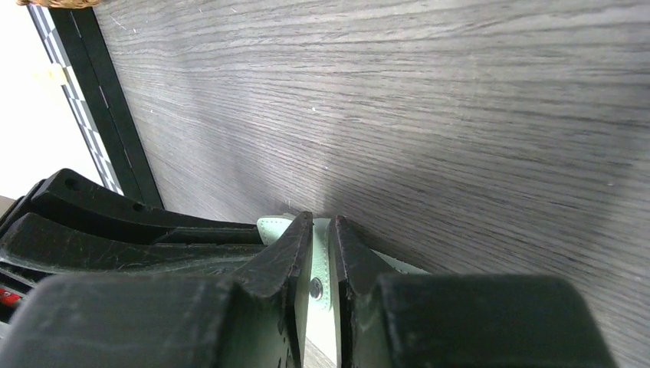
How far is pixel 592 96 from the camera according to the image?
7.0 cm

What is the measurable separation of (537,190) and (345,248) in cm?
5.5

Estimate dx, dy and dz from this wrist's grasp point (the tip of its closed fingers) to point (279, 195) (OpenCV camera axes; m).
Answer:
(-0.024, -0.011, 0.039)

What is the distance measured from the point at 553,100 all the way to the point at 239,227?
0.16 meters

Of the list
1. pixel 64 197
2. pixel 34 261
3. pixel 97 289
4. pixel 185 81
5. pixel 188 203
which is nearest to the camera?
pixel 97 289

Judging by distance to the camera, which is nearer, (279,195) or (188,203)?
(279,195)

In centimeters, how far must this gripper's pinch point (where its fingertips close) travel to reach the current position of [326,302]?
4.4

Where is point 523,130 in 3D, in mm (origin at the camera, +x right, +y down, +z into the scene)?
(49, -14, 82)

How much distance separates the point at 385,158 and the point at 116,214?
136 millimetres

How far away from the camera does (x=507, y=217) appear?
94 mm

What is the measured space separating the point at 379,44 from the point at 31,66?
0.60 meters

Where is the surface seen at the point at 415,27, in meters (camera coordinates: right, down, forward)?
(0.025, -0.045, 0.094)

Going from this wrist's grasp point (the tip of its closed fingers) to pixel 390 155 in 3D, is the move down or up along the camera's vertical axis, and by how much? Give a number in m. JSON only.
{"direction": "up", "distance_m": 0.027}

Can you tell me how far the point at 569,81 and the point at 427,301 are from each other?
2.67 inches

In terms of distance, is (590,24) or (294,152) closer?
(590,24)

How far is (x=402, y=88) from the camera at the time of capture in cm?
10.4

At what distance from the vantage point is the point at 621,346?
0.276ft

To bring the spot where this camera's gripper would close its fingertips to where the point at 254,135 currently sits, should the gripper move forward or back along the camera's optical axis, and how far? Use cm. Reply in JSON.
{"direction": "forward", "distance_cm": 3.4}

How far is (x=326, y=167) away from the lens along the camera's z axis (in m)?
0.15

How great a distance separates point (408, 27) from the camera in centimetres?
9.5

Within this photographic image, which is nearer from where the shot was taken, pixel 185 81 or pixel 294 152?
pixel 294 152

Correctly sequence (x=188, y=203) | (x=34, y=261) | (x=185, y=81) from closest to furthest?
(x=34, y=261) < (x=185, y=81) < (x=188, y=203)

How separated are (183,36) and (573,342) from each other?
23.3 cm

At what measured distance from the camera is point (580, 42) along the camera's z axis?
0.07 meters

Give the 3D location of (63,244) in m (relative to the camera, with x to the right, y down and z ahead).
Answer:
(-0.111, 0.025, 0.139)

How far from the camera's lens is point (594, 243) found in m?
0.08

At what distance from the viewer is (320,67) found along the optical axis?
127mm
